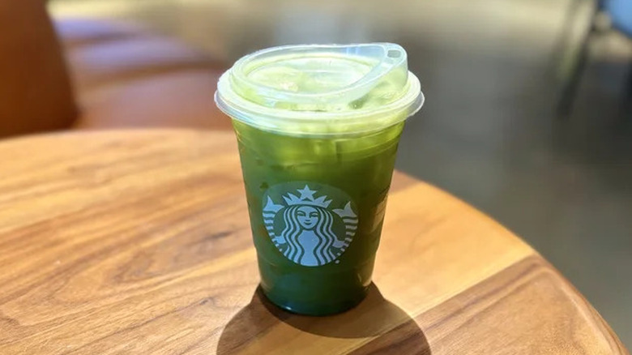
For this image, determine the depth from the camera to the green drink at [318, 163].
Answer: 49.7 centimeters
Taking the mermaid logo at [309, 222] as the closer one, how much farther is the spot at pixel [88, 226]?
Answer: 10.2 centimeters
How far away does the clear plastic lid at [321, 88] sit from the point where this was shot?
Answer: 50.8 centimeters
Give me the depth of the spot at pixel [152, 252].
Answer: 59.2 centimeters
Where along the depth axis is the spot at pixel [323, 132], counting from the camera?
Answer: 48.4 centimeters
